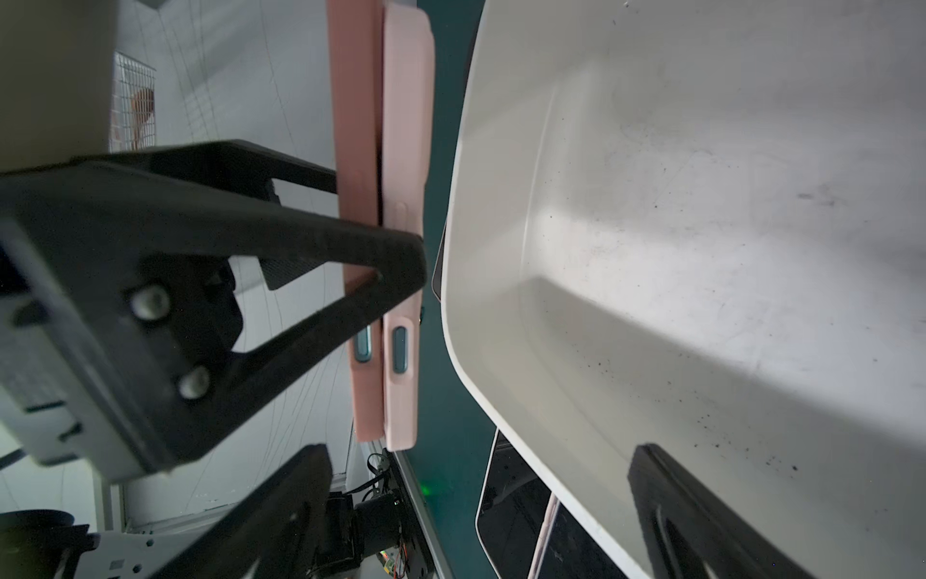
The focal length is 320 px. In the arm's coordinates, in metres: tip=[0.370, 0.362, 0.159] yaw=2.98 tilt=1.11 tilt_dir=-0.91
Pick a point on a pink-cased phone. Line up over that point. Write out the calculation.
Pink-cased phone: at (406, 29)
Spot straight below the gripper: (689, 418)
Gap right in the picture ≈ 0.018 m (measured in the arm's xy plane; from this camera angle, the point appears left of the landing spot)
Gap up in the picture ≈ 0.105 m
Picture right, in the arm's axes = (cos(yaw), sin(yaw)) = (cos(2.98), sin(2.98)) = (-0.987, 0.161)
Picture up, in the arm's axes = (-sin(yaw), cos(yaw)) = (-0.161, -0.987)
Move = gap right × picture right + gap up × picture up = 0.018 × (-0.987, 0.161) + 0.105 × (-0.161, -0.987) = (-0.035, -0.101) m
Target = tip + move = (0.370, 0.362) + (-0.035, -0.101) = (0.335, 0.261) m
Length of the move = √((-0.035)² + (-0.101)²) = 0.107 m
Already lined up (within 0.02 m)? 0.107 ≥ 0.02, so no
